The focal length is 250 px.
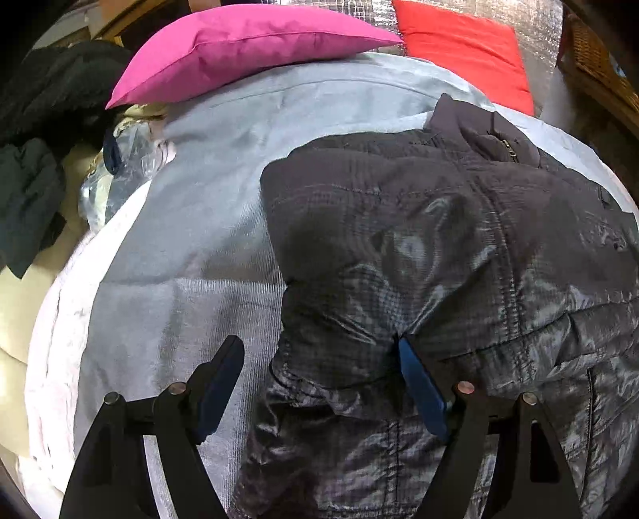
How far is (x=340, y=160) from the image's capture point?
17.1cm

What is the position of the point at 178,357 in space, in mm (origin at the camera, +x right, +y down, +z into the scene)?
(-100, 60, 148)

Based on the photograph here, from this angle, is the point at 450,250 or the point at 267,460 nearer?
the point at 267,460

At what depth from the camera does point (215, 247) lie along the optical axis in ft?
0.638

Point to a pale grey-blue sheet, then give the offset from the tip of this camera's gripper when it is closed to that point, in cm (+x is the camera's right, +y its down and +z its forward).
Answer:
[208,168], offset (-14.7, -17.7, 15.3)

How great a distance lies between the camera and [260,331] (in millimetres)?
152

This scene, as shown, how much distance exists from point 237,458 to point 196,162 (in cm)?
35.7

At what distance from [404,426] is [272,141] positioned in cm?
32.4

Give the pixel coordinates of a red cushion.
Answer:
(467, 48)

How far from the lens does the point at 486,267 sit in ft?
0.383

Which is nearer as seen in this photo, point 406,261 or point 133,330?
point 406,261

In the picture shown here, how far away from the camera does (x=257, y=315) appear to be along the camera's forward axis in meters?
0.157

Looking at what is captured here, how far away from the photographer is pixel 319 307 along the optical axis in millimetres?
116

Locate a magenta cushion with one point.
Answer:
(240,48)

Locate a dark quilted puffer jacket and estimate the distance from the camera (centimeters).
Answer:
(459, 248), 12.3 centimeters

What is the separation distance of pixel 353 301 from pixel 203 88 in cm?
36.5

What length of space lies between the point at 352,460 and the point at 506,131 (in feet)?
1.304

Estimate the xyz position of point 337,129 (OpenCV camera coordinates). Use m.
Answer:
(0.024, -0.183, 0.269)

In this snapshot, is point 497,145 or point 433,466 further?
point 497,145

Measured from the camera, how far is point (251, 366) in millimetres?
141

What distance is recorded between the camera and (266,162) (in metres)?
0.255
